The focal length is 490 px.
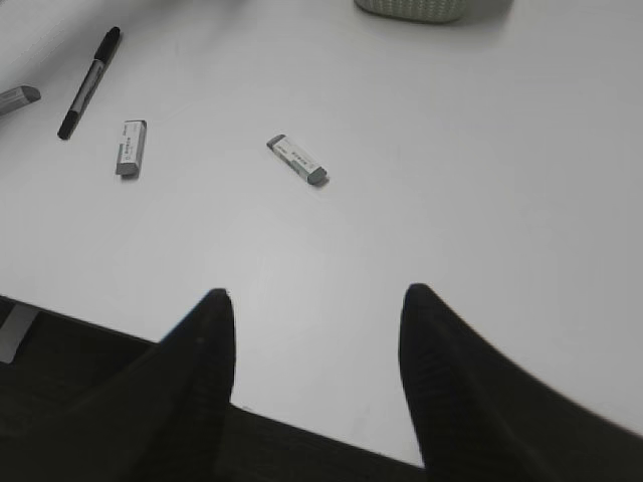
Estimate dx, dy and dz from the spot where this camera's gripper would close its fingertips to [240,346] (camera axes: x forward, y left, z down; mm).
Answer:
(221, 56, 61)

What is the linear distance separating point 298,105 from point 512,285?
238mm

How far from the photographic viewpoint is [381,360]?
0.333m

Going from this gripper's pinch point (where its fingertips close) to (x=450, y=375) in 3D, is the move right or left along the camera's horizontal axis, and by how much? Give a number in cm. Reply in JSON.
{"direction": "right", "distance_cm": 2.3}

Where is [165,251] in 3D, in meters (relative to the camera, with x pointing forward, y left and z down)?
(0.381, 0.122, 0.022)

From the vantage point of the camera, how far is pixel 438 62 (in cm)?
46.8

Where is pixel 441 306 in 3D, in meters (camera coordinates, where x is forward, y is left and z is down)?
(0.105, -0.025, 0.018)

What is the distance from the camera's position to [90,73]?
0.467 meters

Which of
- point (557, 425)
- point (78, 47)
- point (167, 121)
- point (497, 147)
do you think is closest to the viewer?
point (557, 425)

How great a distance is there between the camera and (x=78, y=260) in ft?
1.250

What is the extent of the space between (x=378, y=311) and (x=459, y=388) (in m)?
0.273

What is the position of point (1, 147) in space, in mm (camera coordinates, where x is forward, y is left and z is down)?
(440, 285, -67)

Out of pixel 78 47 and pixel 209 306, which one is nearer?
pixel 209 306

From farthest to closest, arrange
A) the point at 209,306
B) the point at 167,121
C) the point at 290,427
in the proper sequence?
the point at 167,121, the point at 290,427, the point at 209,306

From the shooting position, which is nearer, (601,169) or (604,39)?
(601,169)

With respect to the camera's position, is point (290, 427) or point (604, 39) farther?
point (604, 39)

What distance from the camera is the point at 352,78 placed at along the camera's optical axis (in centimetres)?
46.3

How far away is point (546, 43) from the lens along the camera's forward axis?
47.3 centimetres

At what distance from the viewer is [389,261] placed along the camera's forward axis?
368 mm

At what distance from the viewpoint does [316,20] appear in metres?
0.504

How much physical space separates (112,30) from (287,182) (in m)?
0.257

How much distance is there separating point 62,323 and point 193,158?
0.890 meters

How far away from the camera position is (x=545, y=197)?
15.36 inches

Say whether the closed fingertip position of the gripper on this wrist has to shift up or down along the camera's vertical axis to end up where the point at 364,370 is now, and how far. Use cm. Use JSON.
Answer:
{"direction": "down", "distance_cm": 7.3}

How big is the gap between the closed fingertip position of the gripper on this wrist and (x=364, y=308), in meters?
0.235

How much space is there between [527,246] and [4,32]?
1.806 ft

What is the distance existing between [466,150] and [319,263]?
0.526 ft
